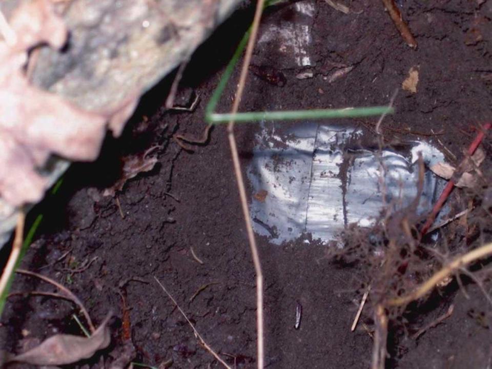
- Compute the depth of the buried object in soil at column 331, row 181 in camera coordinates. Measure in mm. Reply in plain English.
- It's about 369 millimetres away.
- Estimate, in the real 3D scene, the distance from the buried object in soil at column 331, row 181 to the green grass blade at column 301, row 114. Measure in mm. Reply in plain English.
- Close to 121 millimetres.
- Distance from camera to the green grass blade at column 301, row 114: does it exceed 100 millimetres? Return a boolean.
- True
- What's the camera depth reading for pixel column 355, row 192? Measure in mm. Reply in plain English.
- Looks like 368 millimetres.
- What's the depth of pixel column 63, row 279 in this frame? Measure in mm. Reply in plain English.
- Somewhere near 311 millimetres.
